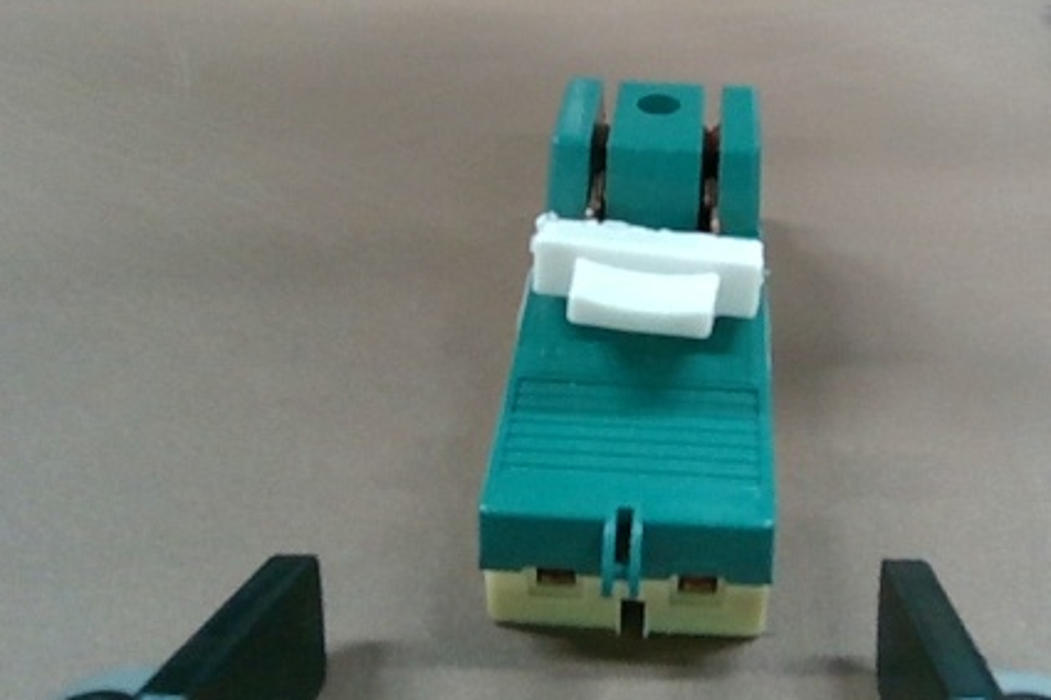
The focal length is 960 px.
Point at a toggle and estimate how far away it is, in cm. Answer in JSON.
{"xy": [649, 278], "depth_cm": 15.5}
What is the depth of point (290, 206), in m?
0.249
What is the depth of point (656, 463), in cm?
14.4
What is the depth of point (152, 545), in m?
0.164
